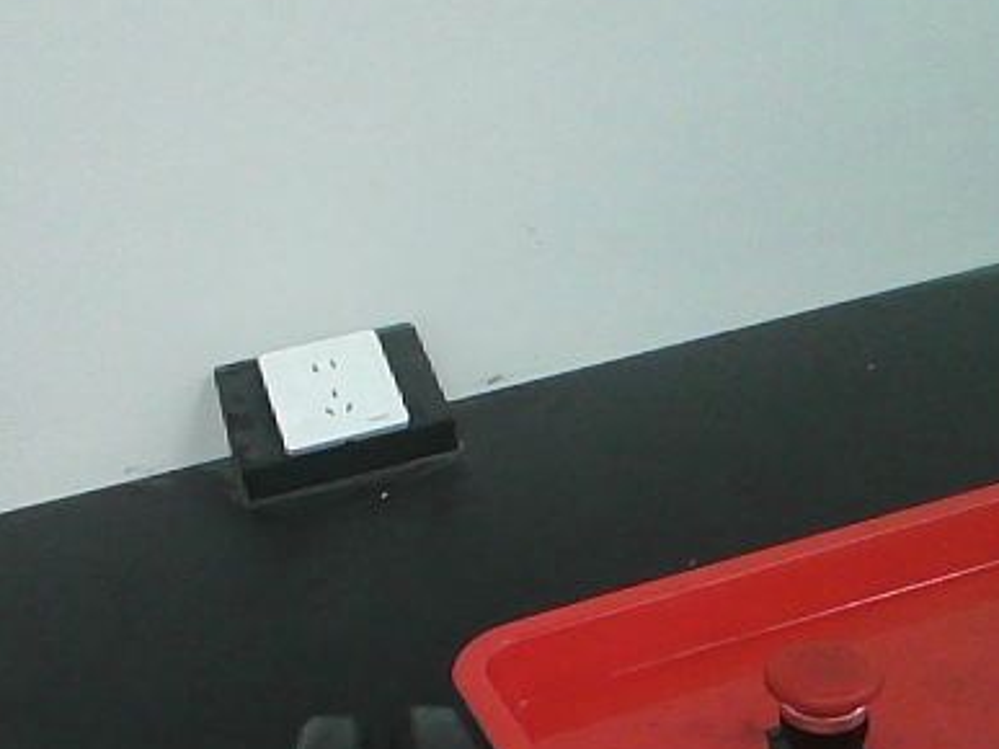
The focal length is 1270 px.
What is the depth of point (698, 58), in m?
0.892
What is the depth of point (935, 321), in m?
0.926
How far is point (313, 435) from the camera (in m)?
0.839
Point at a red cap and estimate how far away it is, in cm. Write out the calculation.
Location: (827, 680)
Edge pixels: (823, 644), (823, 732)
Size in the image = 732 - 644 = 88 px
True size ≈ 3.2 cm
Distance = focal length * true size / size in the image = 1270 * 3.2 / 88 = 46.2 cm
